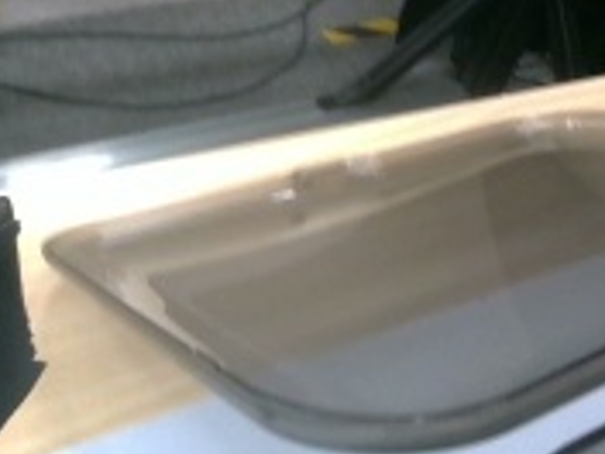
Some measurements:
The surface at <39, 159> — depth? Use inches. 45.1 in
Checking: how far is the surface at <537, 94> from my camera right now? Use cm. 37.0 cm
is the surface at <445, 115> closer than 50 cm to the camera Yes
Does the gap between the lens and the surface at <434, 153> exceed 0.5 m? No
